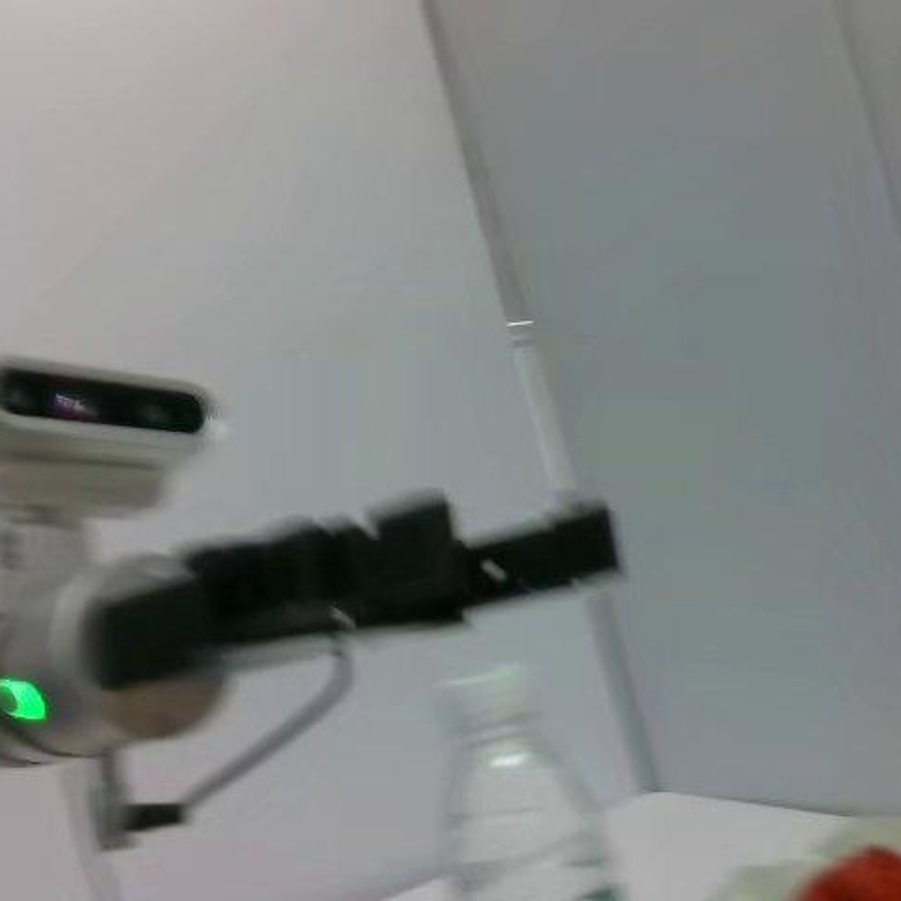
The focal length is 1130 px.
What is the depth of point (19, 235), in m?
0.77
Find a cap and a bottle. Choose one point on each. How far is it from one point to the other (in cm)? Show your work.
Cap: pixel (479, 702), depth ~ 40.7 cm
Bottle: pixel (526, 839), depth ~ 40.0 cm
Gap across the image ~ 4.9 cm
Depth gap = 40.7 - 40.0 = 0.7 cm
Straight-line distance = sqrt(gap across the image**2 + depth gap**2) = sqrt(4.9**2 + 0.7**2) = 4.9 cm
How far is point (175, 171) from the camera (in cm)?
82.6
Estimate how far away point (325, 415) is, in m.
0.85
